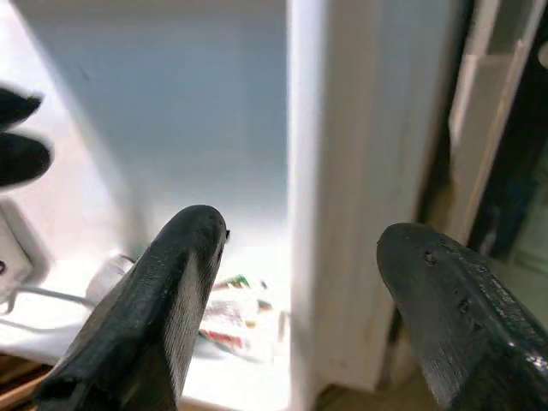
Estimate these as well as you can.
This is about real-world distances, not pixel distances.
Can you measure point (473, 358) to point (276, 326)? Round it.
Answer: Around 17 cm, point to point.
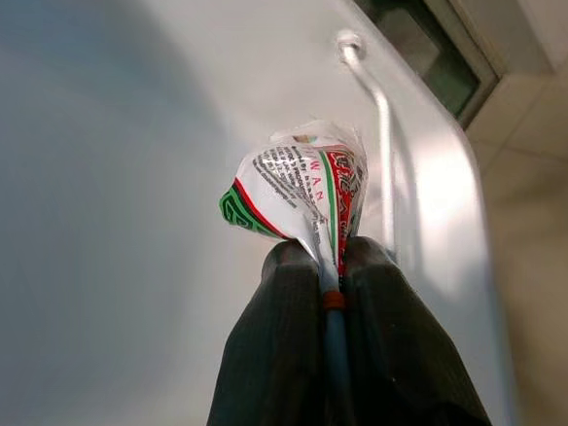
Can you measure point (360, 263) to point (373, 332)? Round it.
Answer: Around 2 cm, point to point.
